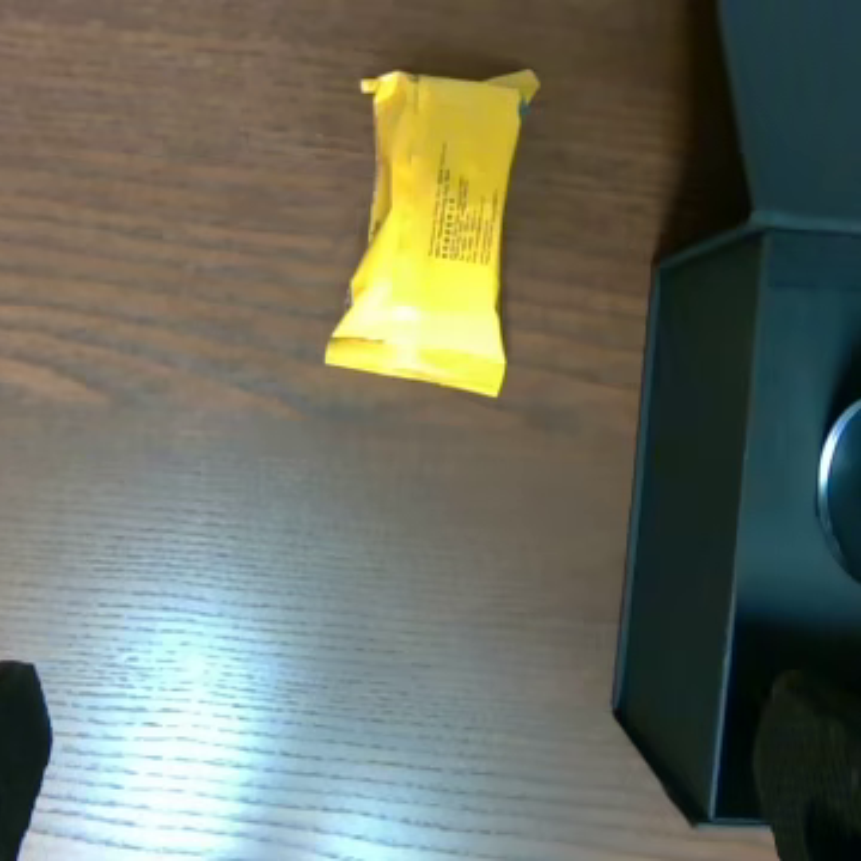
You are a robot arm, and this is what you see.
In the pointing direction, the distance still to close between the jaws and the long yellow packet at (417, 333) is 194 mm.
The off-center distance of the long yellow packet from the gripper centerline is 7 mm right.
